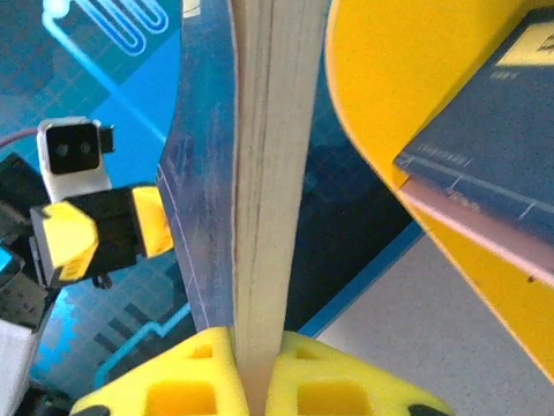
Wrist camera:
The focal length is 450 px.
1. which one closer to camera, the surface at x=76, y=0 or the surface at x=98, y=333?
the surface at x=76, y=0
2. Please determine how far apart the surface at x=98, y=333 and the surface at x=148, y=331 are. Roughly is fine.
4 inches
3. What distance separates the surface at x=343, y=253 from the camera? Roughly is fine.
37 inches
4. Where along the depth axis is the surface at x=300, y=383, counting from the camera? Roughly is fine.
3 inches
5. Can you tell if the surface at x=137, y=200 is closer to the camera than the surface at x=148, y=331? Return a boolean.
true
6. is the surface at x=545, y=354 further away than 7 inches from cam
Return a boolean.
true
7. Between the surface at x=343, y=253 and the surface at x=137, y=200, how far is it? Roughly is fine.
26 inches
